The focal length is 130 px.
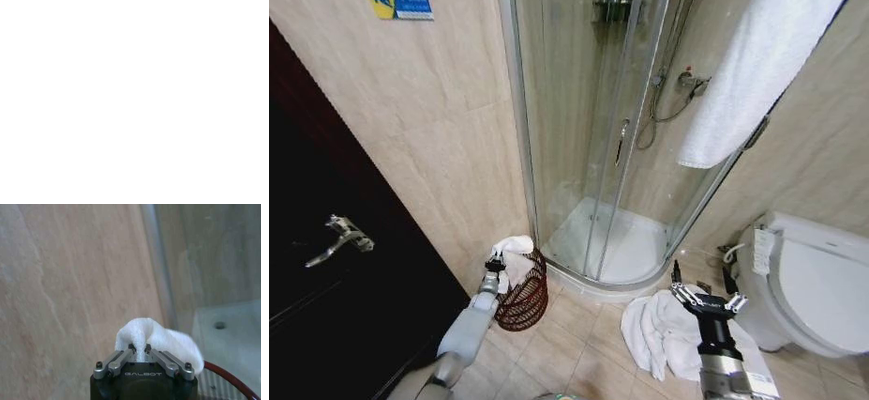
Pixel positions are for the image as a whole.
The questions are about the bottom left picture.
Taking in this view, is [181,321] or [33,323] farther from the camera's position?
[181,321]

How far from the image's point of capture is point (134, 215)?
308mm

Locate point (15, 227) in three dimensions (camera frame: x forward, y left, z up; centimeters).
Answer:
(11.4, 10.1, 4.9)

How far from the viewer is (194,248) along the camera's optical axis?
0.377 m

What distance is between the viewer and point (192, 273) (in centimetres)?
39.7

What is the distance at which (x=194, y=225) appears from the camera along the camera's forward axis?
36.4 cm

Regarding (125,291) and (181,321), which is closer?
(125,291)

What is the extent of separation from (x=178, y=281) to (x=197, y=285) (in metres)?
0.054

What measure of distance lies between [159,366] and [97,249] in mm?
148

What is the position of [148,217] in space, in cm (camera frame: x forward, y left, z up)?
(37.6, -4.4, 18.3)

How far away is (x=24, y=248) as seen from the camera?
0.387 feet

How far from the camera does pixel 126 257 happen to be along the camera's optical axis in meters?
0.262

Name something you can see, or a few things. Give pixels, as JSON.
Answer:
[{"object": "towel", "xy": [163, 340]}]

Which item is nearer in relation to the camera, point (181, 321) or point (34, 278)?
point (34, 278)

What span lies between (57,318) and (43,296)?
2.1cm

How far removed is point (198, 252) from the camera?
0.375 metres

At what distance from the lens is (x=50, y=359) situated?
0.127 metres
